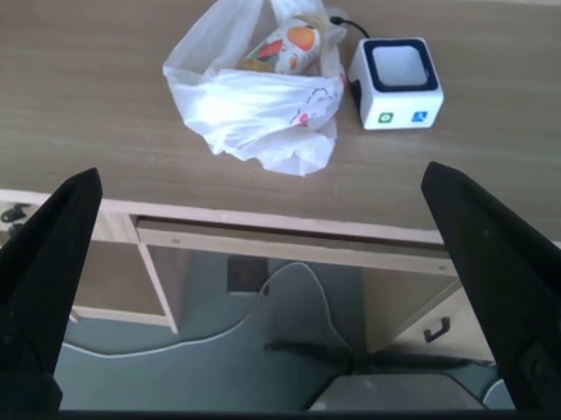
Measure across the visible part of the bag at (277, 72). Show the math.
True span ≈ 21.1 cm
Edge pixels: (177, 43), (342, 92)
Span in pixels = sqrt((342 - 177)^2 + (92 - 43)^2) = 172 px
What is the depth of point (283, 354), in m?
1.073
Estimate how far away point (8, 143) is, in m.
0.545
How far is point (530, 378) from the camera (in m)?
0.085
